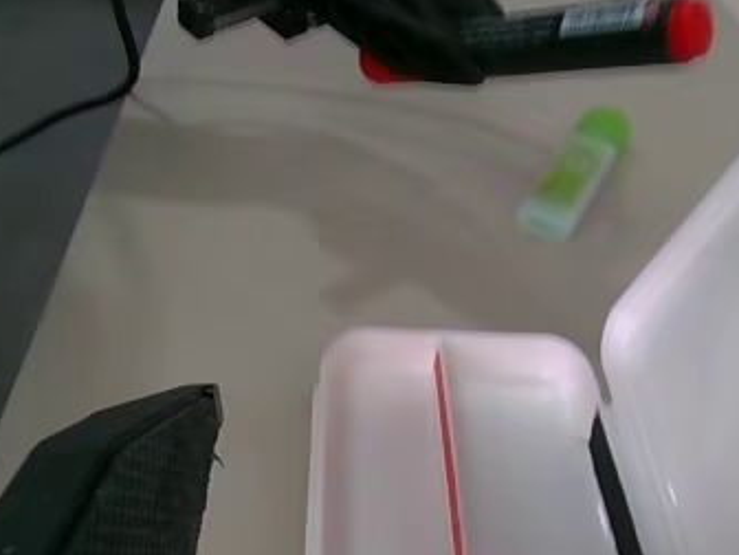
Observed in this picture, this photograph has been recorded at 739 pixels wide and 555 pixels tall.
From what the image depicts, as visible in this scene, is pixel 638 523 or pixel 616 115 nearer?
pixel 638 523

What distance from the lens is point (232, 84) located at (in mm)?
445

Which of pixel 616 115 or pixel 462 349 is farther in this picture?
pixel 616 115

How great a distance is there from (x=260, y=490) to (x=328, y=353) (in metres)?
0.046

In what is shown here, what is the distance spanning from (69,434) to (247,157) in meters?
0.322

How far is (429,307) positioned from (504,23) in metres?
0.104

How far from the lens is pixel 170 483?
0.284 feet

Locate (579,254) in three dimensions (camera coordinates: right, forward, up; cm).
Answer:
(8.5, 34.8, 0.9)

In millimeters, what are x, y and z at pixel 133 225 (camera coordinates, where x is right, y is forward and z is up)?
(-91, 350, 20)

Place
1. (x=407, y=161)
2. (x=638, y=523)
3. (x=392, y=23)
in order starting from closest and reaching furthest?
(x=638, y=523)
(x=392, y=23)
(x=407, y=161)

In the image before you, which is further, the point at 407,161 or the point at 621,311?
the point at 407,161

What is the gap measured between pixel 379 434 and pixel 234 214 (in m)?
0.133

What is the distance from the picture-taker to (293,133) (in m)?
0.412

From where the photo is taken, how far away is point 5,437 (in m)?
0.263

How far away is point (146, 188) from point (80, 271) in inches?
2.31

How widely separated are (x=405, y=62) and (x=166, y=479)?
8.50 inches

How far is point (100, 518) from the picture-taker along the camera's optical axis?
0.069 metres

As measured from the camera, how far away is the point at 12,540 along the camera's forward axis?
0.065m

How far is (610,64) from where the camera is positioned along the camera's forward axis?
254 millimetres

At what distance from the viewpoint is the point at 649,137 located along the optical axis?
0.428 m

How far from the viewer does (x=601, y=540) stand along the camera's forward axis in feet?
0.777

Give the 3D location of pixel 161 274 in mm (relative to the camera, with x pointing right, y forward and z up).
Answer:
(-75, 327, 1)

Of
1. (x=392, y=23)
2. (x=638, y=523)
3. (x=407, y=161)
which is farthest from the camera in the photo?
(x=407, y=161)
